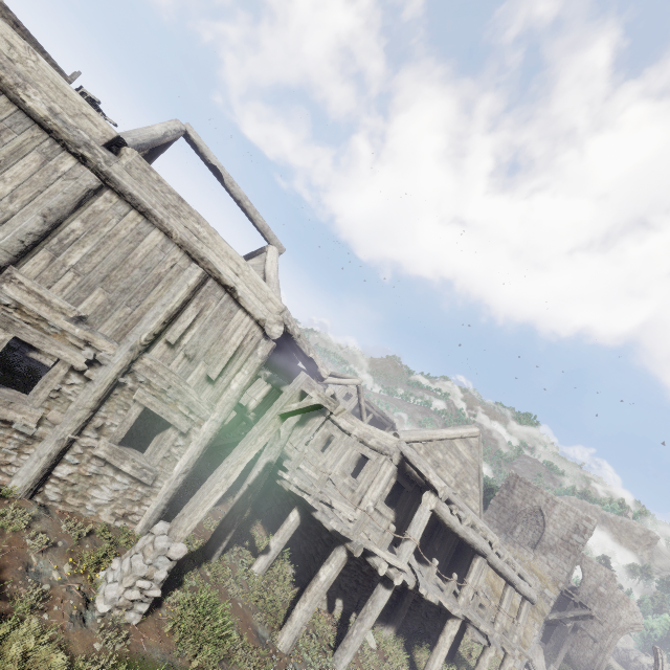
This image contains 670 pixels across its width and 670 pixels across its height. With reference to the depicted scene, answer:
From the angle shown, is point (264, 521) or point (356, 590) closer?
point (356, 590)

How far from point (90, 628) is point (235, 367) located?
4.83m

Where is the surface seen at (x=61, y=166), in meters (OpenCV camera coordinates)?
(-4.62, -2.84, 5.65)

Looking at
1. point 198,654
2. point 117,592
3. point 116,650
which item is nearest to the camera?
point 116,650

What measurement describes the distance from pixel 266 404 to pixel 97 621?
598 inches

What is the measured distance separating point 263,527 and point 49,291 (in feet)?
38.0

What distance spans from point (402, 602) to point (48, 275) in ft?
51.2

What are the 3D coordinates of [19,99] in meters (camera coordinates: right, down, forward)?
(-4.90, -3.65, 5.20)

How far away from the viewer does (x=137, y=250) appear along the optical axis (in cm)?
647

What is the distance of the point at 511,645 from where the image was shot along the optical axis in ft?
44.4

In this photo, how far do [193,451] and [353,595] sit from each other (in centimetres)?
859

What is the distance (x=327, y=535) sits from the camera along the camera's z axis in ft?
38.0

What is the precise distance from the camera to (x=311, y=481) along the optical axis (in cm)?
1183

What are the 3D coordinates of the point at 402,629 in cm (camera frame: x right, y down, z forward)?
(281, 1225, 1393)

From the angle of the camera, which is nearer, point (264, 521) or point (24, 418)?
point (24, 418)

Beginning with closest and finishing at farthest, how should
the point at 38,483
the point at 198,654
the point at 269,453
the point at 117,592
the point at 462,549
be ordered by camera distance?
the point at 117,592
the point at 198,654
the point at 38,483
the point at 269,453
the point at 462,549

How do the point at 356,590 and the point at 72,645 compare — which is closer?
the point at 72,645

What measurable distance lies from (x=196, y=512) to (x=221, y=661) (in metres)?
2.85

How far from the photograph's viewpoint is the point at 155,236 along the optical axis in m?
6.62

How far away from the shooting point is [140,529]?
722 centimetres

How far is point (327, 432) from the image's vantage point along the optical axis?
15375 millimetres

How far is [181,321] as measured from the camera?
7.09m

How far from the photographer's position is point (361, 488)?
39.8 feet
